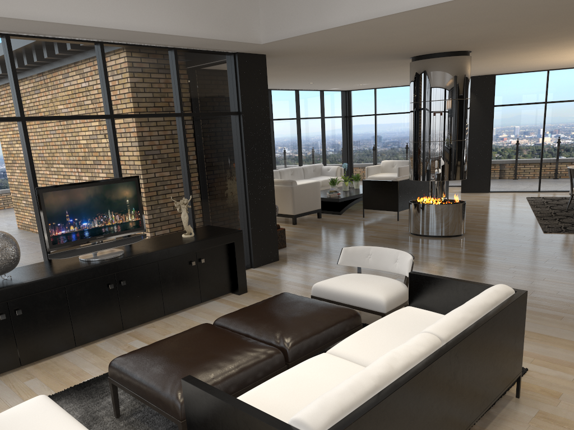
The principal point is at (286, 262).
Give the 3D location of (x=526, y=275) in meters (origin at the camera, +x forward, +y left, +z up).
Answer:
(5.76, -2.79, -0.15)

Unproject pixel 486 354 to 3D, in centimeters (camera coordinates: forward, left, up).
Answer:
(273, -110, -51)

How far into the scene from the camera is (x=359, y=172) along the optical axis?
1447cm

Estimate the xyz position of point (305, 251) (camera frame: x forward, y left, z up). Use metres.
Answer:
(7.46, -0.28, 0.16)

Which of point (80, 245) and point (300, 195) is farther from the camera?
point (300, 195)

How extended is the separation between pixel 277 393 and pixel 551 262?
197 inches

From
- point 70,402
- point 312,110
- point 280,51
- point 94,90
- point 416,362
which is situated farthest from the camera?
point 312,110

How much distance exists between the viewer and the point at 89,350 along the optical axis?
442cm

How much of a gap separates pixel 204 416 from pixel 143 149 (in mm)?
3935

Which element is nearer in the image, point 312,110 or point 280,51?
point 280,51

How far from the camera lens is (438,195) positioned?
7722 mm

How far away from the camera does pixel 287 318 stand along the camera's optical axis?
141 inches

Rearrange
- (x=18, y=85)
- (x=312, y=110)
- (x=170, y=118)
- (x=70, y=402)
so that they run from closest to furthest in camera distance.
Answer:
(x=70, y=402) < (x=18, y=85) < (x=170, y=118) < (x=312, y=110)

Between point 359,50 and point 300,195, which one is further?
point 300,195

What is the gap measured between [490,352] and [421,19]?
11.3 feet

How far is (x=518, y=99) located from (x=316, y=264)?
25.6 feet

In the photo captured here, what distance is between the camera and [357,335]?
10.3 feet

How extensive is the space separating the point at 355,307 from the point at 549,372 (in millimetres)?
1525

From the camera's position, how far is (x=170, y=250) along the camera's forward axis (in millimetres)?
4896

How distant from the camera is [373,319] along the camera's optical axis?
4.72 metres

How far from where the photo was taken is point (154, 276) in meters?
4.91

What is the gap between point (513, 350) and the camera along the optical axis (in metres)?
3.04

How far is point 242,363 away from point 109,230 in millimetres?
2409
